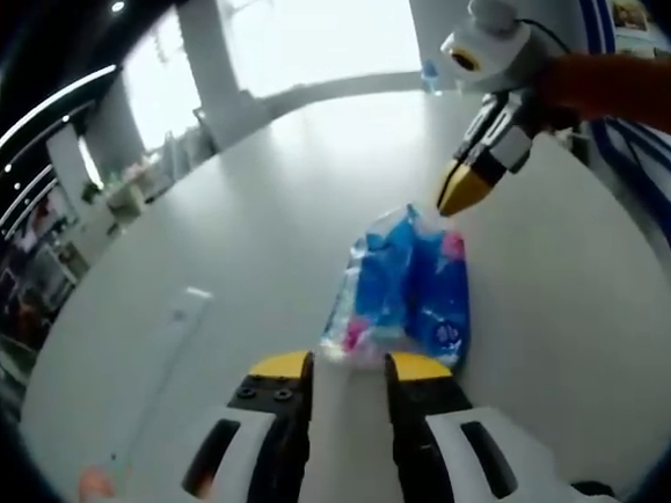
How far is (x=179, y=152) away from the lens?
1591 millimetres

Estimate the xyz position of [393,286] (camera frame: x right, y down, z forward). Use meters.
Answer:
(0.038, 0.023, 0.156)

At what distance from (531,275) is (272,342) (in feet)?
0.770

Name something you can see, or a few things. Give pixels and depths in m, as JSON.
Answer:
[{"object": "blue plastic packet", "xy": [407, 282], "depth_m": 0.160}, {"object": "white strip", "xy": [181, 326], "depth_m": 0.221}, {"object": "white table", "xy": [233, 221], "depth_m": 0.367}]

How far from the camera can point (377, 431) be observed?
0.394 feet

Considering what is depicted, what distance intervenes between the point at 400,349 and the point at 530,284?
13.8 centimetres

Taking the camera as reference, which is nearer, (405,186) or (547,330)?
(547,330)

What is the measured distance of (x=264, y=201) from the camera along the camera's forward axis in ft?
1.292

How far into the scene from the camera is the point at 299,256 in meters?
0.263

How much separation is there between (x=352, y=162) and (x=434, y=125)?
0.303 metres

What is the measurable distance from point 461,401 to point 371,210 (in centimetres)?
25.6

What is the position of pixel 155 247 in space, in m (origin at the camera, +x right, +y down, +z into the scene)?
(-0.351, -0.008, 0.386)

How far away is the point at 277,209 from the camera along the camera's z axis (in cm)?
35.9

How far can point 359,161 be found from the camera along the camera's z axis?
432mm

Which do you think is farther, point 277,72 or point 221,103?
point 277,72

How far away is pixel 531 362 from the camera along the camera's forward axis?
11.8 centimetres

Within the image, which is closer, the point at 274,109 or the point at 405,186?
the point at 405,186

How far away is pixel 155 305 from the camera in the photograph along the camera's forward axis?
25.6 centimetres
